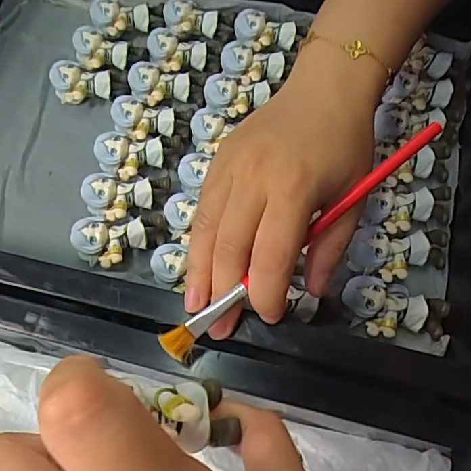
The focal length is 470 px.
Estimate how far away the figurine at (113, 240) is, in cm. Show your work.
Edge pixels: (70, 242), (169, 234)
True size across the view ≈ 6.9 cm
Size in pixels = sqrt((169 - 70)^2 + (242 - 234)^2) = 99 px
Distance = focal length * true size / size in pixels = 470 * 6.9 / 99 = 32.8 cm
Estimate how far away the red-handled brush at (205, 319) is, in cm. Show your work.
Edge pixels: (162, 348), (442, 131)
True size across the view ≈ 16.2 cm
Size in pixels = sqrt((442 - 162)^2 + (348 - 131)^2) = 354 px
Distance = focal length * true size / size in pixels = 470 * 16.2 / 354 = 21.5 cm
